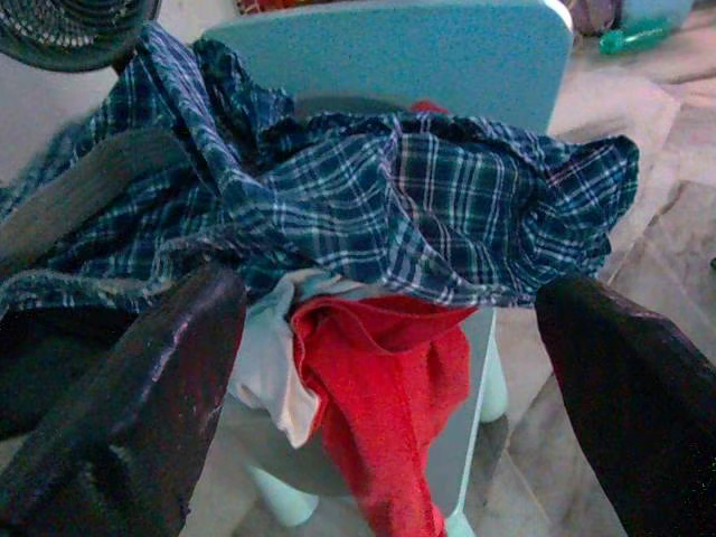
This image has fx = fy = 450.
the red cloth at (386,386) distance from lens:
23.0 cm
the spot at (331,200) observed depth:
20.0 cm
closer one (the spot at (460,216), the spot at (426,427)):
The spot at (460,216)
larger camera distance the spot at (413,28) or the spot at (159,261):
The spot at (413,28)
